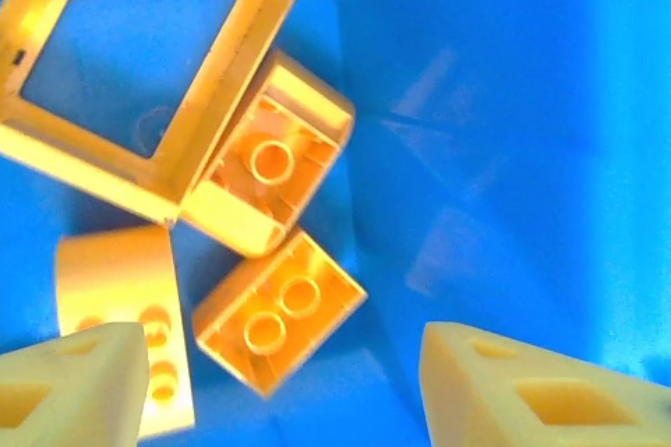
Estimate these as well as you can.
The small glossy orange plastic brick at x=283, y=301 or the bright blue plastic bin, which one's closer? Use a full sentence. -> Comparing the bright blue plastic bin and the small glossy orange plastic brick at x=283, y=301, the smaller distance from the camera belongs to the bright blue plastic bin.
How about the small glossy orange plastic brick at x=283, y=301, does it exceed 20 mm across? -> Yep
